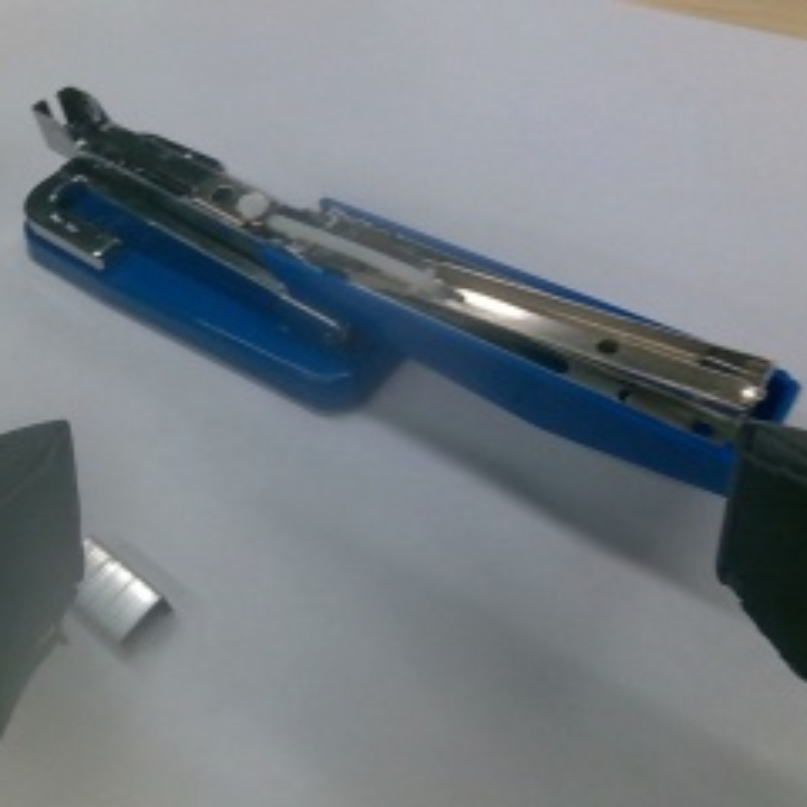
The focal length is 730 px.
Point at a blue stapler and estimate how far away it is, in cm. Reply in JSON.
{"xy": [314, 294], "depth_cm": 17.3}
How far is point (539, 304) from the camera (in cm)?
14.8
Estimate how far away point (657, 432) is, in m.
0.130
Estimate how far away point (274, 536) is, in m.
0.162
